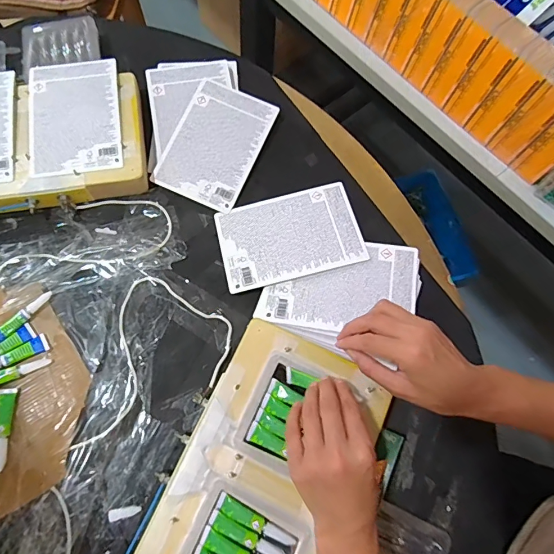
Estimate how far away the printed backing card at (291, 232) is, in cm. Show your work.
Edges: (221, 255), (356, 220)
True span ≈ 17.3 cm
Apparent span = √((356 − 221)² + (255 − 220)²) = 139 px
Focal length ≈ 420 px
Depth = focal length × true span / apparent span = 420 × 17.3 / 139 = 52.3 cm
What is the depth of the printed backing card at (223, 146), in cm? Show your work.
Edges: (240, 91), (188, 198)
True span ≈ 16.1 cm
Apparent span = √((240 − 188)² + (198 − 91)²) = 119 px
Depth = focal length × true span / apparent span = 420 × 16.1 / 119 = 56.8 cm
